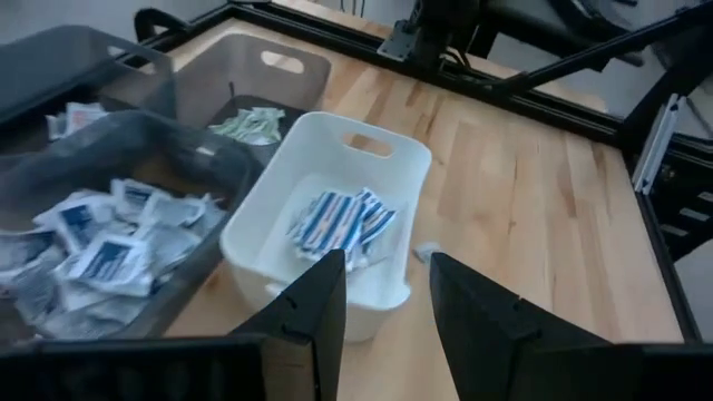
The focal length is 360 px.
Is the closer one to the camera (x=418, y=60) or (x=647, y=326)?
(x=647, y=326)

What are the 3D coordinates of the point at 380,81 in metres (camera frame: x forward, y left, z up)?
(0.605, -0.035, 0.205)

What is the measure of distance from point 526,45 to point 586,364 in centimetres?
101.6

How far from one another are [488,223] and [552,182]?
0.502 ft

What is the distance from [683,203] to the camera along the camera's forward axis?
0.620 m

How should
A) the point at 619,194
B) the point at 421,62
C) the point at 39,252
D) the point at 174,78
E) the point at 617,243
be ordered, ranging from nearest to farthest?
the point at 39,252 < the point at 174,78 < the point at 617,243 < the point at 619,194 < the point at 421,62

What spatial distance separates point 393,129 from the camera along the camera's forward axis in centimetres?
51.9

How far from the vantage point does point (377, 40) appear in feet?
2.196

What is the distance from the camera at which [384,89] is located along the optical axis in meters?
0.590

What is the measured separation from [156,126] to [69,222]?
0.349ft

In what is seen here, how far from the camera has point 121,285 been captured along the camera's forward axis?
0.824ft

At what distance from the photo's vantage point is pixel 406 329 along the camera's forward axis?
317 millimetres

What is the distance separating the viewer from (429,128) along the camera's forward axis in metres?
0.538

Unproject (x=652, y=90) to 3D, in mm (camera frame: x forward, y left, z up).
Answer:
(540, -443, 171)

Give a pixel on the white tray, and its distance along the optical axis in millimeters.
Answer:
[333,223], 348 millimeters

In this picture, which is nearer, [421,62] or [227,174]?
[227,174]

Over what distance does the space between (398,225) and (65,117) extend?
1.217 feet

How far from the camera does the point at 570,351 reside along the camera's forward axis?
4.8cm
